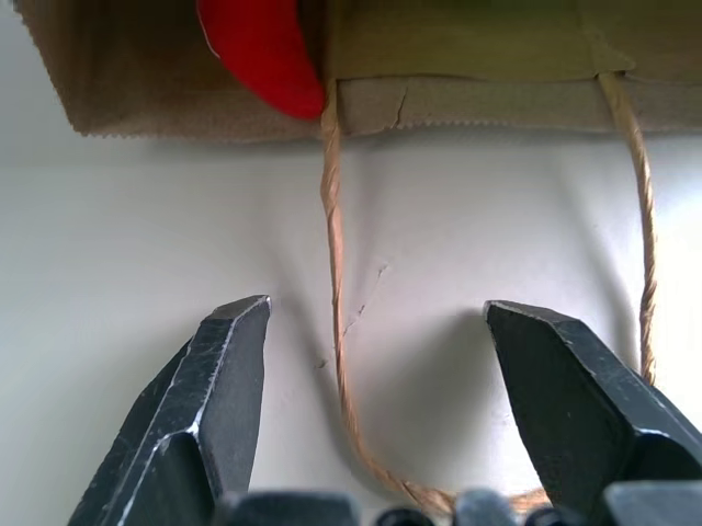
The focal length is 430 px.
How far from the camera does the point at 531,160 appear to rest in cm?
12.8

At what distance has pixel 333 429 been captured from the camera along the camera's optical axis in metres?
0.100

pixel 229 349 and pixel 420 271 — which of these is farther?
pixel 420 271

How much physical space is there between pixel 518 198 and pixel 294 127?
67mm

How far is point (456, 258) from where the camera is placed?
11.9 cm

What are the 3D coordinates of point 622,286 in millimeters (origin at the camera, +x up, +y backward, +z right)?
(-6, -114, 74)

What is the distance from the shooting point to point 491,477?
0.097 m

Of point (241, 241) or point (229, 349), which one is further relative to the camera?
point (241, 241)

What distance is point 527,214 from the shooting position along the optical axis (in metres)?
0.123

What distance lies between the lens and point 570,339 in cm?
7.2

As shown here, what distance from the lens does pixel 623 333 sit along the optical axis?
110 mm

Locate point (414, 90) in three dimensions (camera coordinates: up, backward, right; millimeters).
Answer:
(49, -123, 20)

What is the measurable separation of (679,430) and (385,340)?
0.062 metres

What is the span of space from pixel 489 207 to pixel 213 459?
9.7cm

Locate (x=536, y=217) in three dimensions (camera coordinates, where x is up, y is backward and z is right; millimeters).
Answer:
(13, -123, 55)

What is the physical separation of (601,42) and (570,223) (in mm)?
58

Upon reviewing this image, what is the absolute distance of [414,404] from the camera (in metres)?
0.103

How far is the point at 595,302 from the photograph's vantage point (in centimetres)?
11.3

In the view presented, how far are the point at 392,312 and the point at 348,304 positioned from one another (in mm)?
12

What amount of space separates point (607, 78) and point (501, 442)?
0.352 feet
